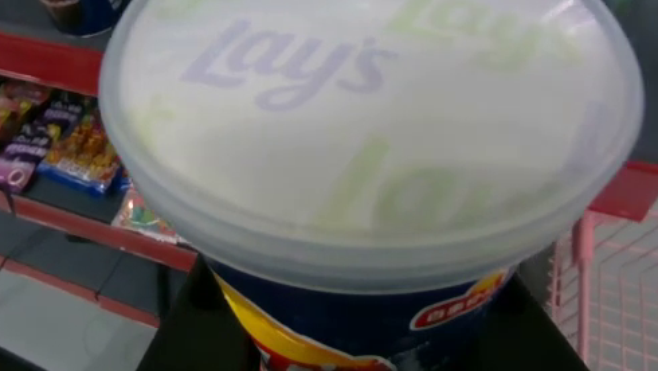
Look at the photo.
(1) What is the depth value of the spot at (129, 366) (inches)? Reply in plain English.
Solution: In this image, the depth of the spot at (129, 366) is roughly 42.6 in.
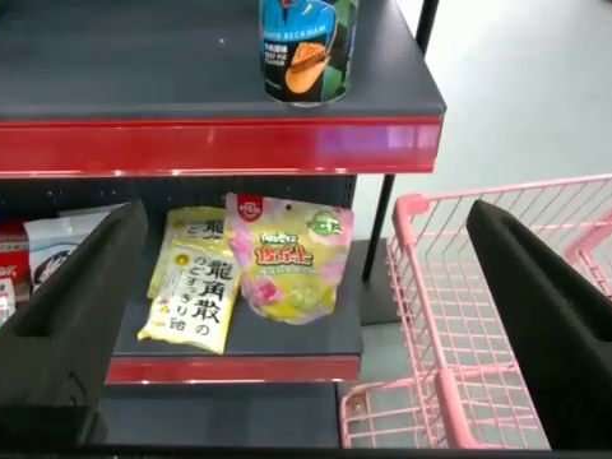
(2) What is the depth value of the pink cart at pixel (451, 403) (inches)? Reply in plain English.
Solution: In this image, the depth of the pink cart at pixel (451, 403) is roughly 14.0 in.
